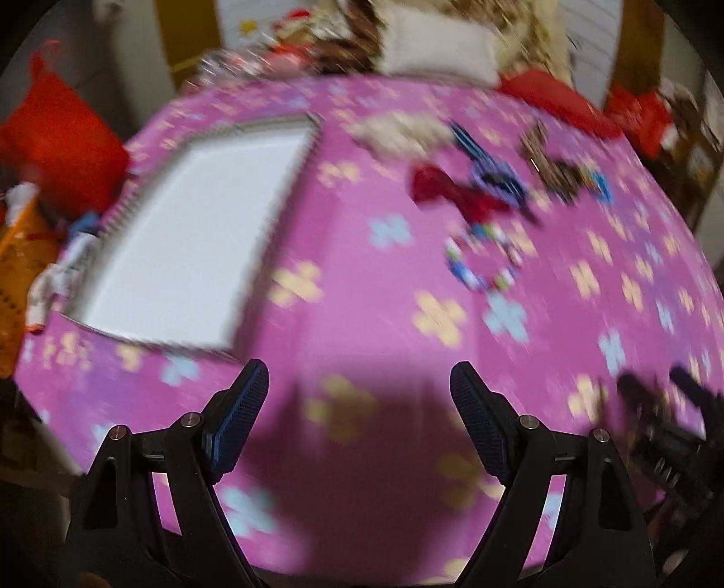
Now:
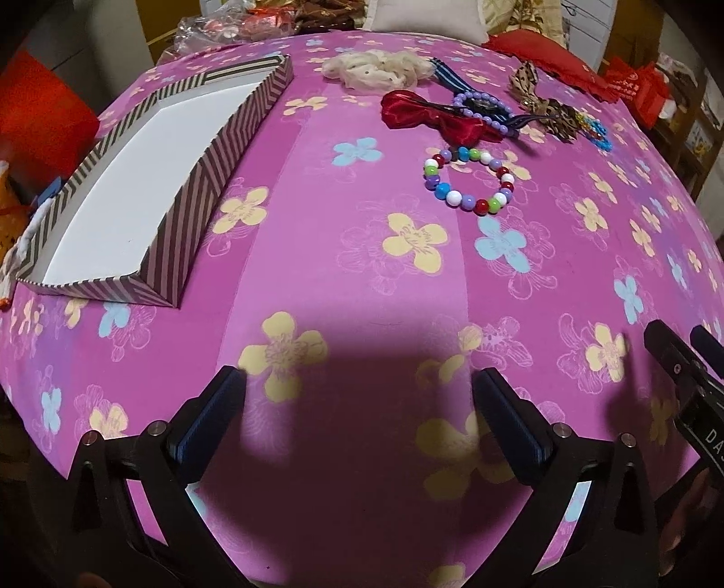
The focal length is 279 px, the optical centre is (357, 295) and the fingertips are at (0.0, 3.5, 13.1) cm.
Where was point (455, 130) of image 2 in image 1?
[473, 208]
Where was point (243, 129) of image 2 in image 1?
[289, 203]
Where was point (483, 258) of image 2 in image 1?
[491, 331]
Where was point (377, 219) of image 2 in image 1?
[410, 300]
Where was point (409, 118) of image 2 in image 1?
[432, 194]
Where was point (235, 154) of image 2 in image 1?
[284, 227]
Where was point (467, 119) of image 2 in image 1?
[483, 197]
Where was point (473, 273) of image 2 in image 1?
[483, 344]
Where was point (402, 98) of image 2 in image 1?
[428, 176]
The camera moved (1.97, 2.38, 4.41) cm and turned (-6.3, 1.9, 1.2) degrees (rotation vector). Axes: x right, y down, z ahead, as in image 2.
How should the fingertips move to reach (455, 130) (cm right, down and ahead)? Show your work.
Same point in image 1: (473, 208)
Lens distortion: too large to triangulate
Depth ≈ 18.2 cm
Right of the camera ≈ 7.7 cm
Down from the camera ≈ -13.0 cm
From the fingertips = (right, down, depth) − fingertips = (7.7, -13.0, 18.2) − (0.0, 3.5, 13.1) = (7.7, -16.5, 5.1) cm
Between the fingers? no
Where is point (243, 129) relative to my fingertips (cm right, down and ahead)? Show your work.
Same point in image 1: (289, 203)
Lens distortion: too large to triangulate
Depth ≈ 17.7 cm
Right of the camera ≈ -9.0 cm
Down from the camera ≈ -13.0 cm
From the fingertips = (right, down, depth) − fingertips = (-9.0, -13.0, 17.7) − (0.0, 3.5, 13.1) = (-9.0, -16.5, 4.6) cm
Between the fingers? no
